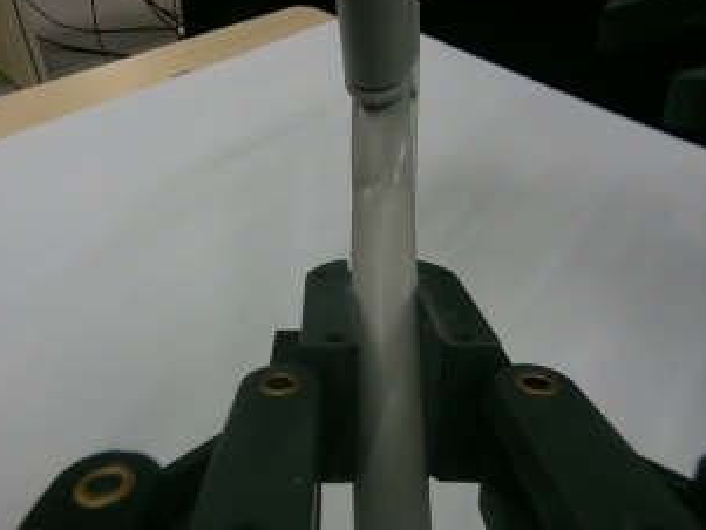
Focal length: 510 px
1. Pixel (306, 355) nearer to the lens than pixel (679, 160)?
Yes.
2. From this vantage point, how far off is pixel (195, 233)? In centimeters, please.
Roughly 32.6 centimetres from the viewpoint.
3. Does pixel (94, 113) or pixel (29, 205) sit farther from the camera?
Farther: pixel (94, 113)
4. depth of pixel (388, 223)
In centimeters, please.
That's 11.0 centimetres.
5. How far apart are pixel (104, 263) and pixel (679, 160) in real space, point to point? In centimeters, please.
~47.8 centimetres
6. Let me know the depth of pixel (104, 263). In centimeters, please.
Looks like 29.8 centimetres.
